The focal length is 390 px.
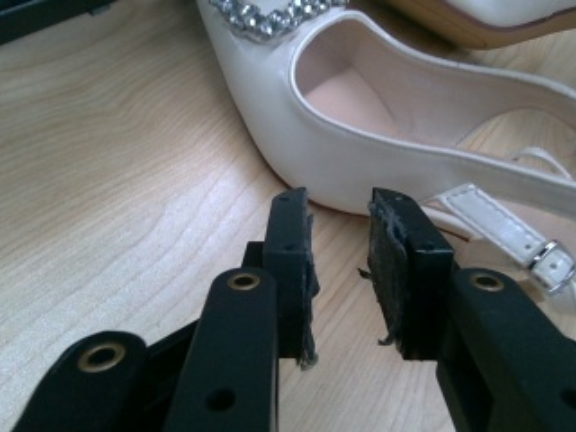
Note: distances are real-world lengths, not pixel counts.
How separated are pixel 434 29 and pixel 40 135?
0.232 m

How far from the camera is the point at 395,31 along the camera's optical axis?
250 millimetres

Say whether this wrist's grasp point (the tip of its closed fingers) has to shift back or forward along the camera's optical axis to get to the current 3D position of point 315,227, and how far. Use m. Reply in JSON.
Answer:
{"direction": "forward", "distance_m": 0.056}

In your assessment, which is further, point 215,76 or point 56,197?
point 215,76

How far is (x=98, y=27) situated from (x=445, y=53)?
0.686ft

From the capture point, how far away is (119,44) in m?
0.178

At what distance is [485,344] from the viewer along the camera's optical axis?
5.9 centimetres

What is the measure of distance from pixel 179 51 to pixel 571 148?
256 millimetres

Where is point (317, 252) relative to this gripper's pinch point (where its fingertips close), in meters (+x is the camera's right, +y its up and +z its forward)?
(-0.001, -0.009, 0.051)

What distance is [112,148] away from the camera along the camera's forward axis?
0.509ft

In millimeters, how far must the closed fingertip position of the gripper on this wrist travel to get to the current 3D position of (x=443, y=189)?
38

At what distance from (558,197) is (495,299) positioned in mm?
53

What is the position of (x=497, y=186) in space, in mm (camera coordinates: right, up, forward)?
(60, 8, 109)

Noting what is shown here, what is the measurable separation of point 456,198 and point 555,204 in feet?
0.085

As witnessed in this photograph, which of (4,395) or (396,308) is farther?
(4,395)

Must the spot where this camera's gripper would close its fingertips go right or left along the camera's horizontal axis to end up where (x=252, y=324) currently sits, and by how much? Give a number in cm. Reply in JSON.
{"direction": "left", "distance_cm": 2.0}

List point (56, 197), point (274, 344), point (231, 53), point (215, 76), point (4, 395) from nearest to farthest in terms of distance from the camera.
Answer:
point (274, 344), point (4, 395), point (56, 197), point (231, 53), point (215, 76)

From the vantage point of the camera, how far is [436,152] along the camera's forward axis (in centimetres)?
11.8

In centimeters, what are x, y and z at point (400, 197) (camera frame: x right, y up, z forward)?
(2.8, 0.5, 9.7)

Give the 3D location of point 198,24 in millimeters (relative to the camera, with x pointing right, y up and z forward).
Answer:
(-45, 98, 198)

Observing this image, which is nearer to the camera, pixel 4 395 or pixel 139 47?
pixel 4 395

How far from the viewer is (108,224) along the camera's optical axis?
142 millimetres

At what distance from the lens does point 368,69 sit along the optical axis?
19.1 cm

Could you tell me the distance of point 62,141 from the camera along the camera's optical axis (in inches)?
5.92

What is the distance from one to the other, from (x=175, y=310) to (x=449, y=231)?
9.7 centimetres

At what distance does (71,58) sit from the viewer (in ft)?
0.548

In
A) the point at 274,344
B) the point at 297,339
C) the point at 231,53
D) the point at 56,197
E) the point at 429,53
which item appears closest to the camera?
the point at 274,344
